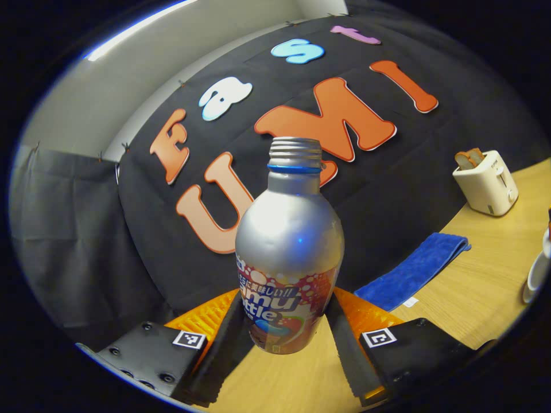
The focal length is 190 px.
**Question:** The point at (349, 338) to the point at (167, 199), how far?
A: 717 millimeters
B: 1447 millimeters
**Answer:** A: 717 millimeters

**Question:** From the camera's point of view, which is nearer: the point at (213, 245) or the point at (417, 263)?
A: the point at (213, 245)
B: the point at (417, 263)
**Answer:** B: the point at (417, 263)

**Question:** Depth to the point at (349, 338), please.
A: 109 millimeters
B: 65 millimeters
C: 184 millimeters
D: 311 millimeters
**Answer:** B: 65 millimeters

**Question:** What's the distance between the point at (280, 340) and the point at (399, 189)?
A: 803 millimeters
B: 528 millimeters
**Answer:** B: 528 millimeters

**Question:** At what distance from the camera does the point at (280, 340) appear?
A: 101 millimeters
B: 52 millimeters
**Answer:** A: 101 millimeters

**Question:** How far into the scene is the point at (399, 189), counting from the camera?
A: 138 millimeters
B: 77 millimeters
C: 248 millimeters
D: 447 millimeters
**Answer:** D: 447 millimeters

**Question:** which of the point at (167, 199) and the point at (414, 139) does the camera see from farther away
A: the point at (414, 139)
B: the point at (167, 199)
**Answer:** B: the point at (167, 199)

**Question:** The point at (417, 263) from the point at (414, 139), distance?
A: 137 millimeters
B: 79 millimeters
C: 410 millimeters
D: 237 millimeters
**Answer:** C: 410 millimeters

